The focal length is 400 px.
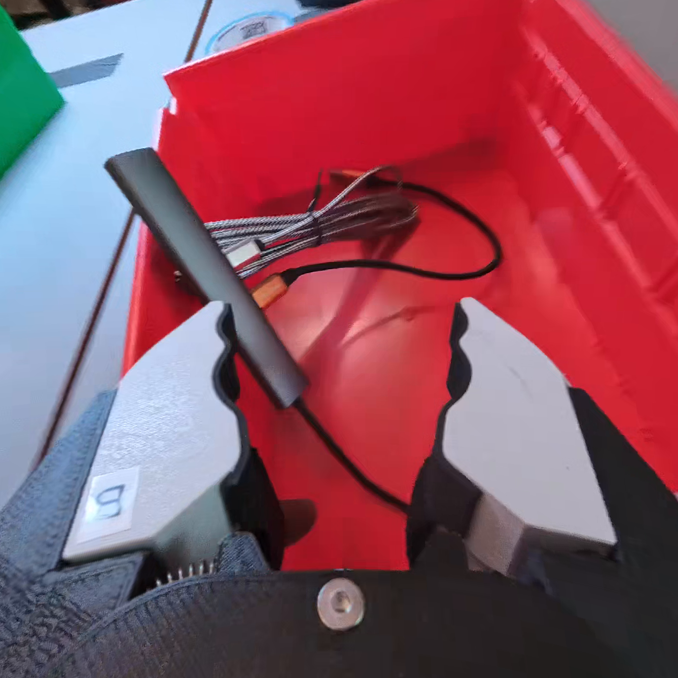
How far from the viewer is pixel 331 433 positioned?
0.723 ft

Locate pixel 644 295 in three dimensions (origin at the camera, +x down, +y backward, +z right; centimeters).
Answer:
(-1.9, -16.6, 12.9)

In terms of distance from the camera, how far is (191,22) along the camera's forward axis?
0.475 m

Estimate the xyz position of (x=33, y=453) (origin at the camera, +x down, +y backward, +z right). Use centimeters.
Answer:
(7.2, -25.5, -19.2)

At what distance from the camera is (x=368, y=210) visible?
0.242 metres

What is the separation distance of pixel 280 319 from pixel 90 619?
0.213 meters

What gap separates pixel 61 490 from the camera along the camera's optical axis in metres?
0.069

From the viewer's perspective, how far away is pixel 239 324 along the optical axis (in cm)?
17.3

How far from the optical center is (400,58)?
0.236 m

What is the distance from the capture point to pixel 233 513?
71 millimetres

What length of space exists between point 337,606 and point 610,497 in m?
0.048

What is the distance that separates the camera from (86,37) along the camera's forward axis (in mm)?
523

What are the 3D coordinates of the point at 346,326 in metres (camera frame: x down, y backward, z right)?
(-0.009, -0.247, 0.005)

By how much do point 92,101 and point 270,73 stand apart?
33.0cm

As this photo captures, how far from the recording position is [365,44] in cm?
22.7

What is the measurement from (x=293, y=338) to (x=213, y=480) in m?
0.184
